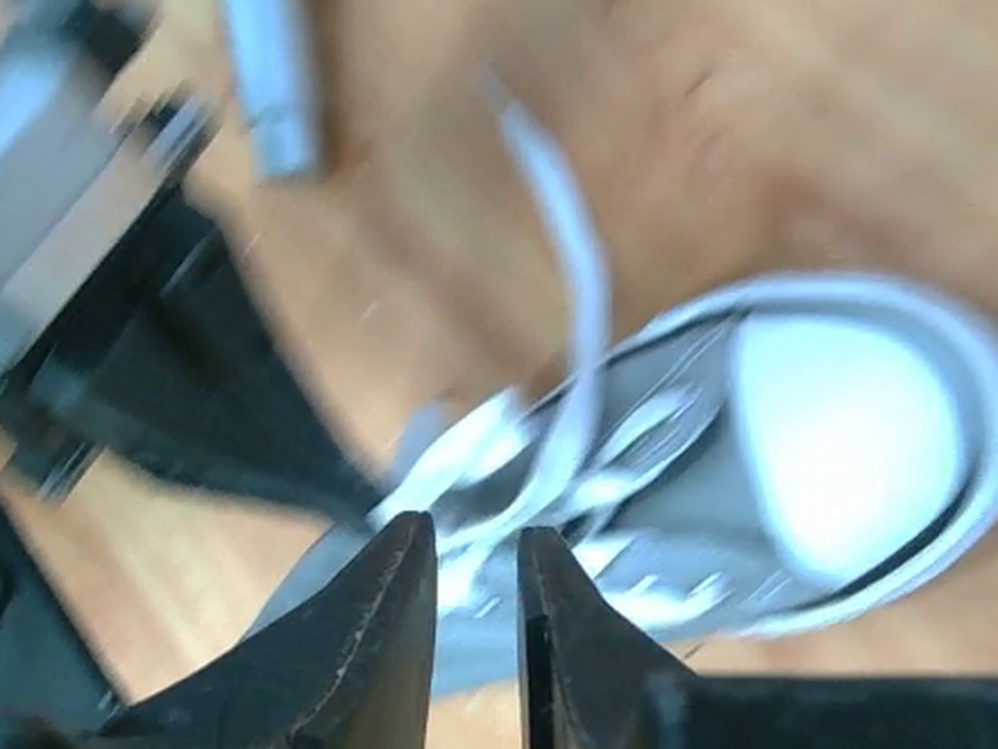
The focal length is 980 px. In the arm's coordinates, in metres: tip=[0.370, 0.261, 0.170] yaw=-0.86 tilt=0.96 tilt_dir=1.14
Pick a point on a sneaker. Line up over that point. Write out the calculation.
Sneaker: at (772, 457)
Spot straight below the gripper: (716, 478)
Offset right in the image: about 0.014 m
Offset up in the image: about 0.005 m
Image right, in the arm's axes = (cos(yaw), sin(yaw)) = (cos(-0.86), sin(-0.86)) = (0.652, -0.758)
Image up, in the arm's axes = (-sin(yaw), cos(yaw)) = (0.758, 0.652)
Move = offset right * image right + offset up * image up = 0.014 * (0.652, -0.758) + 0.005 * (0.758, 0.652) = (0.013, -0.007) m
New position = tip + move = (0.370, 0.261) + (0.013, -0.007) = (0.383, 0.254) m
Distance to move = sqrt(0.013^2 + (-0.007)^2) = 0.015 m
Lined up before moving (within 0.02 m)? 0.015 < 0.02, so yes
